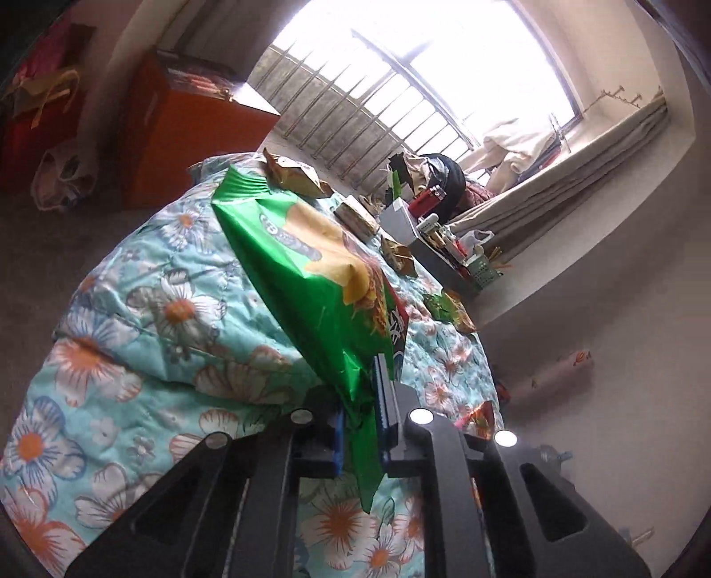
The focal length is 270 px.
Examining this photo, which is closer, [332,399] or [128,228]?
[332,399]

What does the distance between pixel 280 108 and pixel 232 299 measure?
216.4cm

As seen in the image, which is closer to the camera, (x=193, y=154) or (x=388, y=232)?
(x=193, y=154)

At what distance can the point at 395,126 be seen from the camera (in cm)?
184.2

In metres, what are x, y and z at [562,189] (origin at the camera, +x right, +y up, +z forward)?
(1.138, 0.603, 1.096)

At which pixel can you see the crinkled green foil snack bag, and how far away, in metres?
(302, 285), 0.082 metres

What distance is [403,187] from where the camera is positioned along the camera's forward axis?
5.167 ft

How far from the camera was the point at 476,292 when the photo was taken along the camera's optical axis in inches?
52.41

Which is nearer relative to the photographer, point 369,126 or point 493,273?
point 493,273

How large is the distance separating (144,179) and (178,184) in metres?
0.14

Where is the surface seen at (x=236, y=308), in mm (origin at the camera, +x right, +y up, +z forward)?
(-89, -7, 190)

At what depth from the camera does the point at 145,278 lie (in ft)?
0.51

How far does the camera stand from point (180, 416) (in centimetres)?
13.4

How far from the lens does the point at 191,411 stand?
14.2cm

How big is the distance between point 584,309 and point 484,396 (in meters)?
1.56

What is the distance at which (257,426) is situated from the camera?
0.17m

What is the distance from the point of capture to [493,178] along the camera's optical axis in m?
1.81

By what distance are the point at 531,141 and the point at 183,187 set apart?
2105mm
